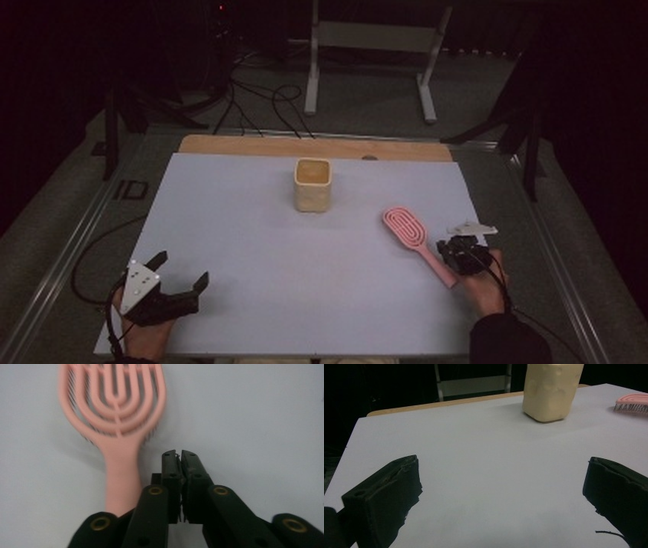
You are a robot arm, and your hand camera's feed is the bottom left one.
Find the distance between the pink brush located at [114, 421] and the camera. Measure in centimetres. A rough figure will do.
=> 12 cm
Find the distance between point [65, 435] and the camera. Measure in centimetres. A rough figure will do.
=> 13 cm
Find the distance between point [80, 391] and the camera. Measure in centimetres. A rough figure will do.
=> 11 cm
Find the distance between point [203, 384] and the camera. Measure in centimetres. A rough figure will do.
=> 18 cm
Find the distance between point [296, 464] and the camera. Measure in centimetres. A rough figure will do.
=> 15 cm
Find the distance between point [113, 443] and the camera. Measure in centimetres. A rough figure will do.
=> 11 cm
